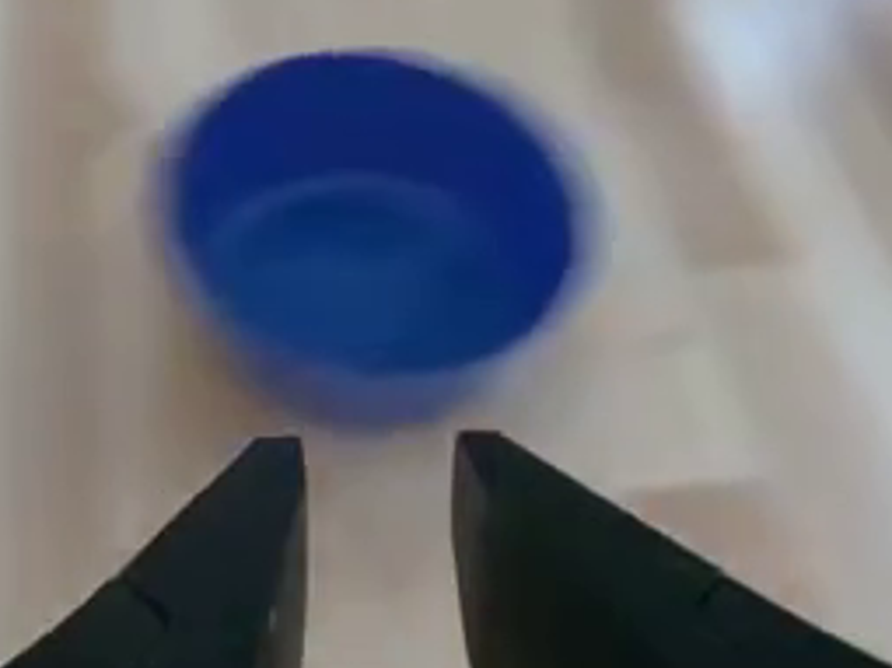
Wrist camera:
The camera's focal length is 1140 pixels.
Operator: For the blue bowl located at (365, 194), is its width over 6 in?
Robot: no
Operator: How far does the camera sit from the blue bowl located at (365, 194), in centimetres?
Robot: 36.7
